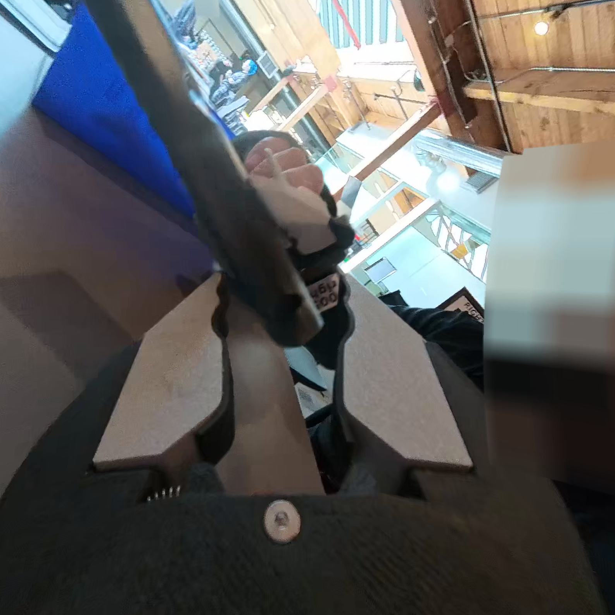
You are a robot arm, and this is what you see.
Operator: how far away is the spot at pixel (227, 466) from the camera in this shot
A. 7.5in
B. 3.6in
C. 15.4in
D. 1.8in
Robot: A
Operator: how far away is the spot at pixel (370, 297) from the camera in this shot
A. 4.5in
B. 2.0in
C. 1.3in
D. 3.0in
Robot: A
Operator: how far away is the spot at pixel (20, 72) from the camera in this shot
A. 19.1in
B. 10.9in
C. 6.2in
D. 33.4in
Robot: B
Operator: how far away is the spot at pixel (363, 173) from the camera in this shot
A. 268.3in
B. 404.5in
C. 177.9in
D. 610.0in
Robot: C
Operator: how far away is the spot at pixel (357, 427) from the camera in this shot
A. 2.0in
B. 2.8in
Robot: B
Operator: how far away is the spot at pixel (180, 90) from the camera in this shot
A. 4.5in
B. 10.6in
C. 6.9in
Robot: A
